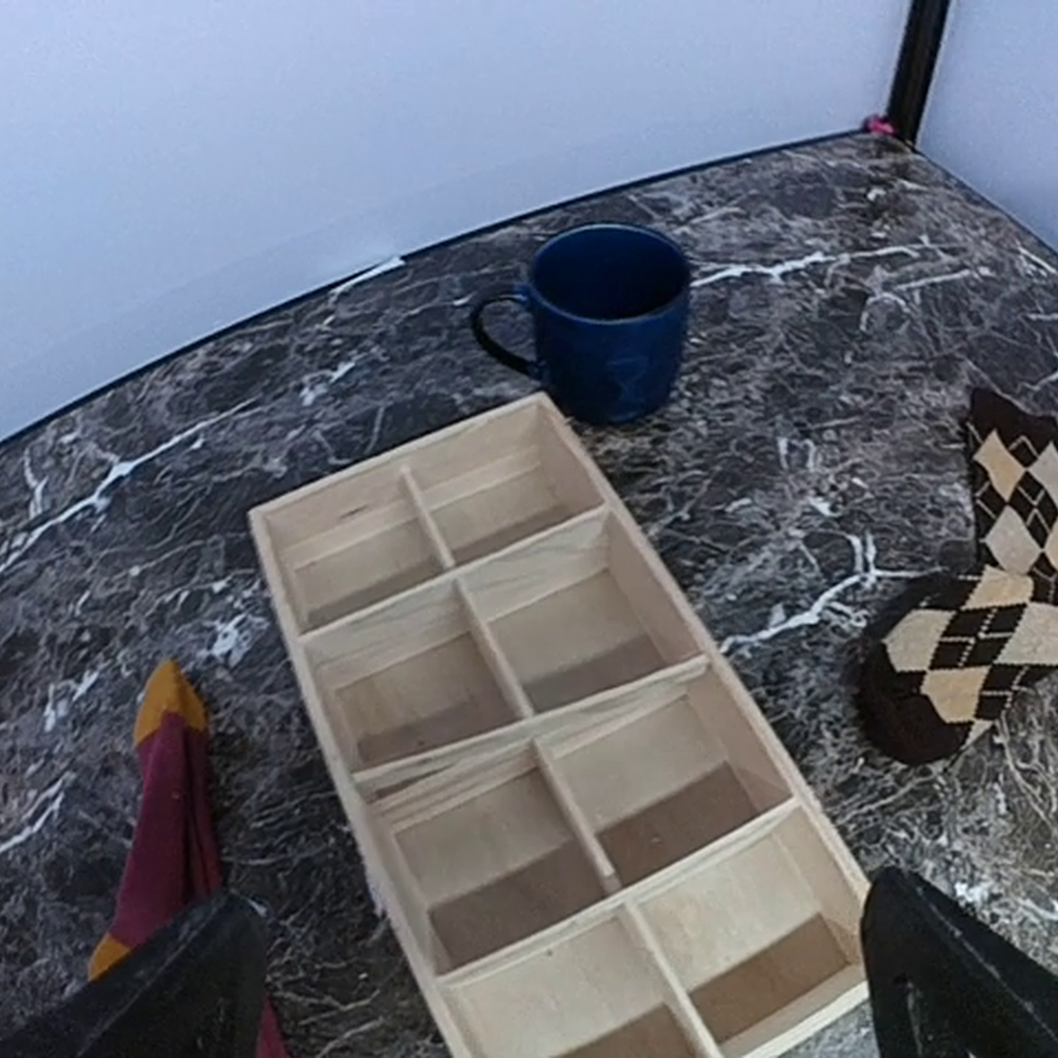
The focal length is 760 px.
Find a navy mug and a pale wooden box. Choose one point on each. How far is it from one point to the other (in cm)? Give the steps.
Navy mug: pixel (602, 292), depth ≈ 42.7 cm
Pale wooden box: pixel (607, 865), depth ≈ 27.2 cm
Gap in the image plane ≈ 26.8 cm
Depth gap = 42.7 − 27.2 = 15.5 cm
Straight-line distance = √(gap in the image plane² + depth gap²) = √(26.8² + 15.5²) = 31.0 cm
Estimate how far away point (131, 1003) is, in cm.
5.8
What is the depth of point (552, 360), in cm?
40.3
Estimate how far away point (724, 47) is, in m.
0.540
